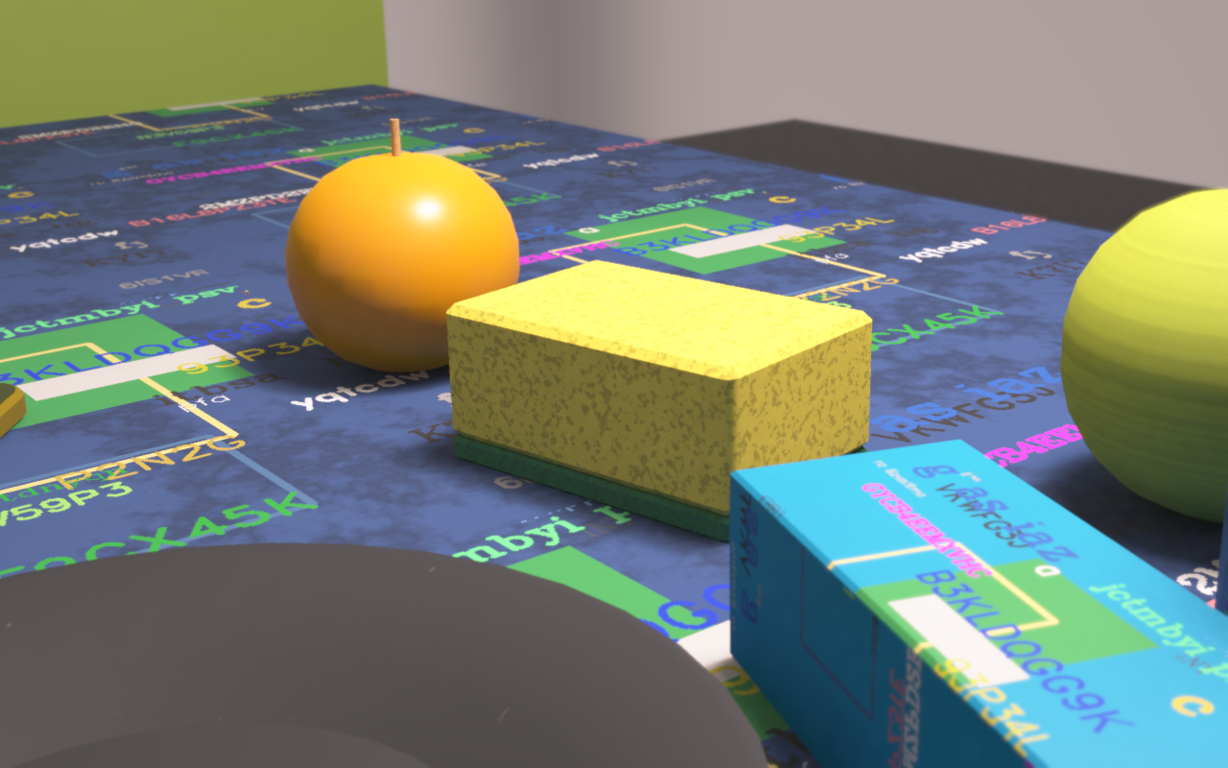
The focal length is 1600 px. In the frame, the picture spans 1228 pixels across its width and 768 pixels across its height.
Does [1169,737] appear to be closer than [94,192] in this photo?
Yes

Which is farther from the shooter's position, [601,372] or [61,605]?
[601,372]

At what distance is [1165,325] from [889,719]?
0.13 metres

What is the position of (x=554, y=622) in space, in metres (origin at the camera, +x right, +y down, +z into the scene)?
(-0.010, 0.041, 0.273)

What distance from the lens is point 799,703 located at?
26.6 centimetres

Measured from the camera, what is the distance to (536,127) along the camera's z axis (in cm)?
86.4

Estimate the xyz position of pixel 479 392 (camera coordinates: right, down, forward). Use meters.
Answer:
(-0.032, 0.002, 0.384)

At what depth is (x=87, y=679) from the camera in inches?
10.82

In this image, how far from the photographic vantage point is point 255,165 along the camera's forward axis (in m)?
0.78

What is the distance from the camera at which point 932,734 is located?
0.22 meters

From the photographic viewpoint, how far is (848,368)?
14.41 inches

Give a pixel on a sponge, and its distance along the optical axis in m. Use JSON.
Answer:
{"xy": [653, 387], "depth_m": 0.346}

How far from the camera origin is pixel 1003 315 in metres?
0.51

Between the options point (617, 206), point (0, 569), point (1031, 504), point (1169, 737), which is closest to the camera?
point (1169, 737)

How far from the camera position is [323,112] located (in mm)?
928

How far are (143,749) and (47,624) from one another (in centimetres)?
3.4

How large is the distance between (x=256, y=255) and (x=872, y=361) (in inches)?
10.01

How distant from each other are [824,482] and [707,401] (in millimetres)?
62
